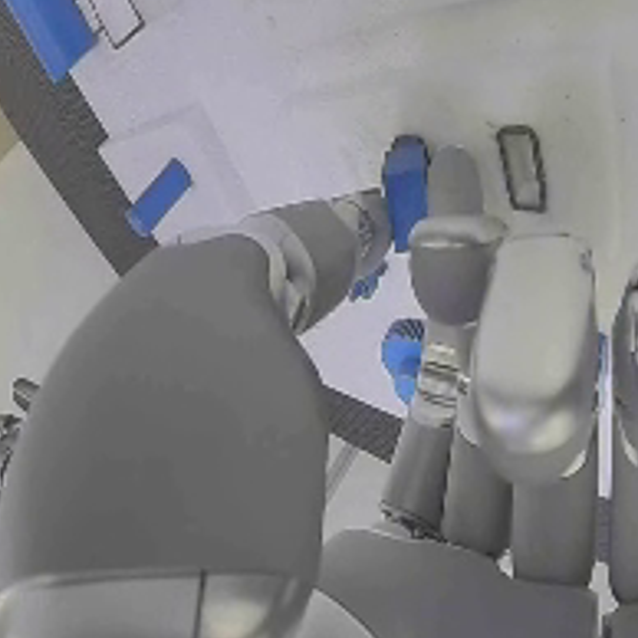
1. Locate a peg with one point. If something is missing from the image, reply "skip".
x=406, y=189
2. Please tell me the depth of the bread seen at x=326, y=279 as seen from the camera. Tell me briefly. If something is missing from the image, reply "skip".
skip
